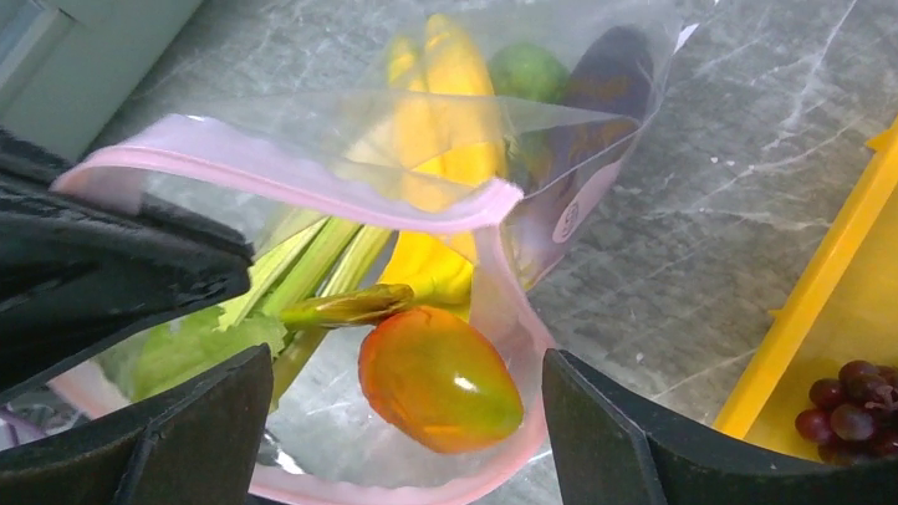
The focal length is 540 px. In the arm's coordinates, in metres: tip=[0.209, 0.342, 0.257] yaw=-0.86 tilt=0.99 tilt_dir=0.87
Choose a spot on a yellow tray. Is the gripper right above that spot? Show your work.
Yellow tray: pixel (863, 311)
Where the gripper would land: (425, 357)
Error right in the image ≈ 0.232 m
Error up in the image ≈ 0.026 m
Image right, in the arm's axes = (cos(yaw), sin(yaw)) = (cos(-0.86), sin(-0.86)) = (0.652, -0.758)
Image up, in the arm's axes = (-sin(yaw), cos(yaw)) = (0.758, 0.652)
Move = error right · image right + error up · image up = 0.232 · (0.652, -0.758) + 0.026 · (0.758, 0.652) = (0.171, -0.159) m
New position = tip + move = (0.209, 0.342) + (0.171, -0.159) = (0.380, 0.183) m
Length of the move = √(0.171² + (-0.159)²) = 0.233 m
Lined up (within 0.02 m)? 0.233 ≥ 0.02, so no
